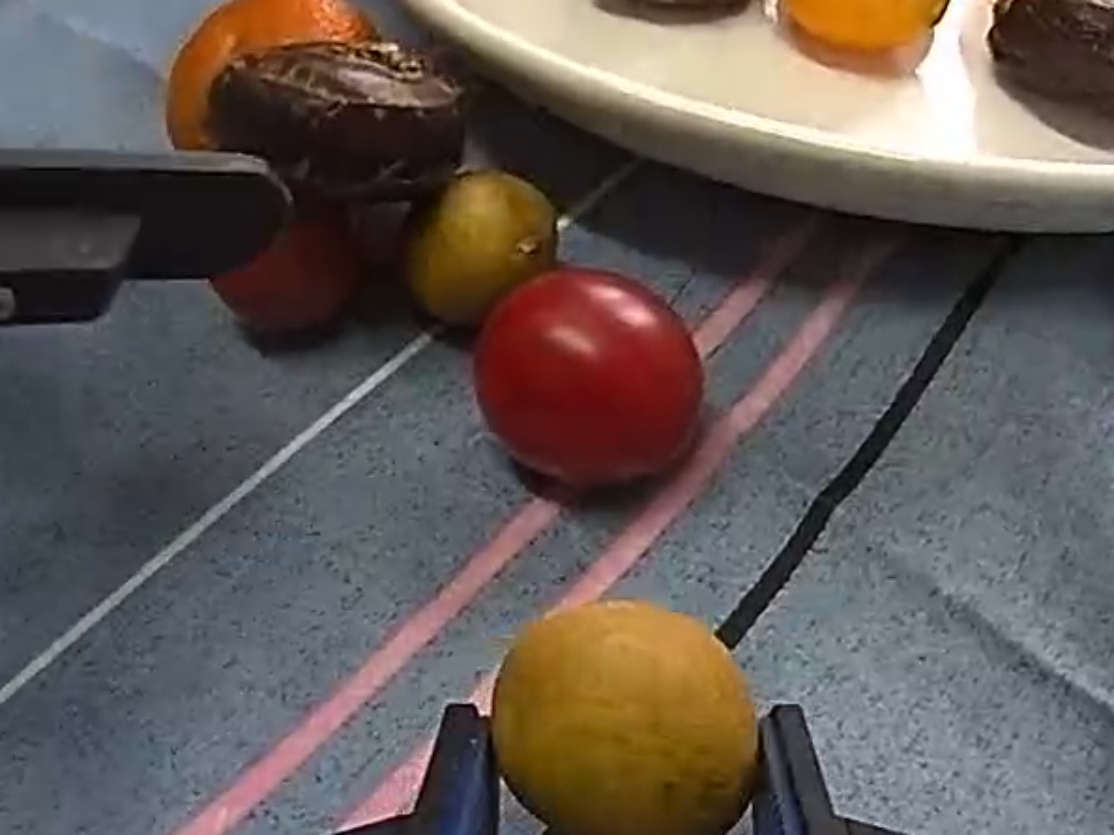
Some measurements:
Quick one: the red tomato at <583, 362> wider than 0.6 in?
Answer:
Yes.
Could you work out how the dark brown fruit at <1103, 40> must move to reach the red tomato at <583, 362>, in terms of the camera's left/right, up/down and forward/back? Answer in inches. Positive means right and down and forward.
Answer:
-3.8, +2.6, -1.6
